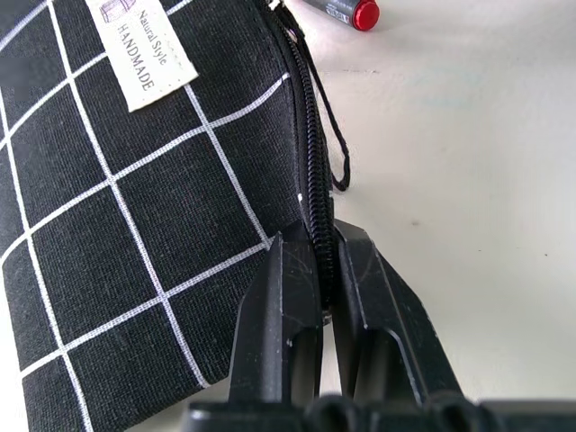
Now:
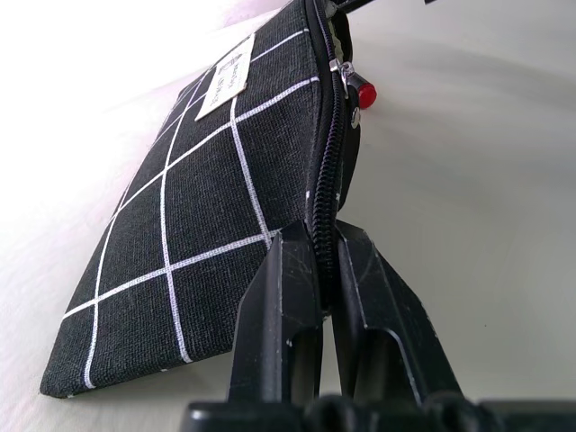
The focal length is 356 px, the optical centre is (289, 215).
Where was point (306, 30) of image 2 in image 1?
out of view
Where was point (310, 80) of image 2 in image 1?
moved
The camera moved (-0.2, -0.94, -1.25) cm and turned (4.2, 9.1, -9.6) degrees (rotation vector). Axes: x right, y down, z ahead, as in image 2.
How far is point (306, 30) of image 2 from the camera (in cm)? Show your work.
In image 1: out of view, so can't triangulate
Estimated depth ≈ 13.9 cm
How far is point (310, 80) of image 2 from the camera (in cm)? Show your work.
In image 1: it moved, so can't triangulate
Estimated depth ≈ 11.9 cm
